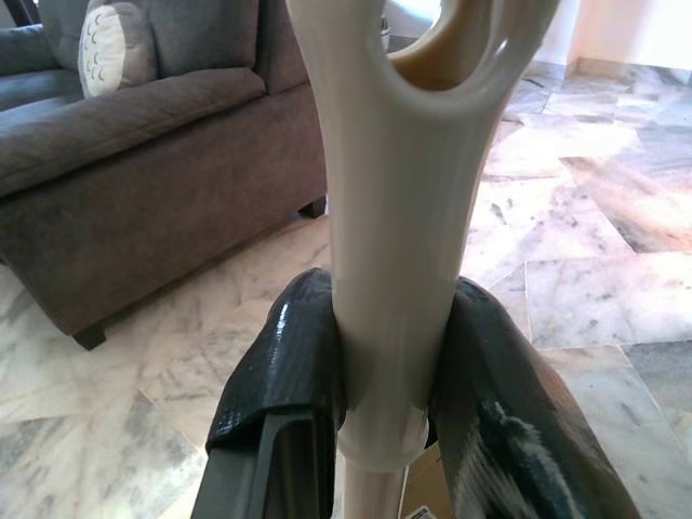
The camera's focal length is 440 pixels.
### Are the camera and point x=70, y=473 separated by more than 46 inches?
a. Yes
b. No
b

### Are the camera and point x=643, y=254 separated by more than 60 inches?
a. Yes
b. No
b

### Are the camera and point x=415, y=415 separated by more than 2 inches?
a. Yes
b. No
a

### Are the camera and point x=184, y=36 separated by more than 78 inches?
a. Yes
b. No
b

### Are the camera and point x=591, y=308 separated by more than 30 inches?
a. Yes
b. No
a

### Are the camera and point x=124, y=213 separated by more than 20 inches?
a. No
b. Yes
b

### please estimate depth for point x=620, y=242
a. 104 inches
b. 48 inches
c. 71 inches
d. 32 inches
b

